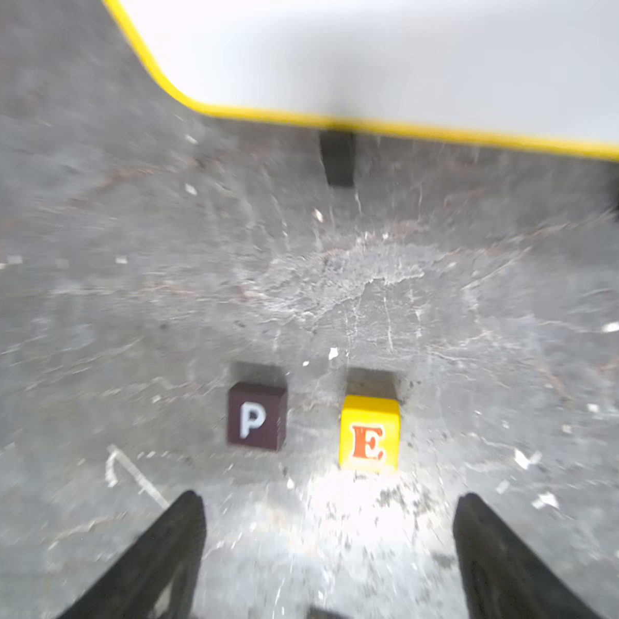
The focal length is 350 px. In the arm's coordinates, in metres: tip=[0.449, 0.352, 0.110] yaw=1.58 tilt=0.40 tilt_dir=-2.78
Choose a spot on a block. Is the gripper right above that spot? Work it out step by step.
Block: pixel (371, 416)
Where the gripper would land: (360, 400)
Gap right in the picture ≈ 0.006 m
Gap up in the picture ≈ -0.005 m
Picture right, in the arm's axes = (cos(yaw), sin(yaw)) = (cos(1.58), sin(1.58)) = (-0.009, 1.000)
Picture up, in the arm's axes = (-sin(yaw), cos(yaw)) = (-1.000, -0.009)
Move = gap right * picture right + gap up * picture up = 0.006 * (-0.009, 1.000) + (-0.005) * (-1.000, -0.009) = (0.005, 0.006) m
Target = tip + move = (0.449, 0.352) + (0.005, 0.006) = (0.454, 0.358) m
Distance to move = sqrt(0.005^2 + 0.006^2) = 0.008 m
Lined up (within 0.02 m)? 0.008 < 0.02, so yes
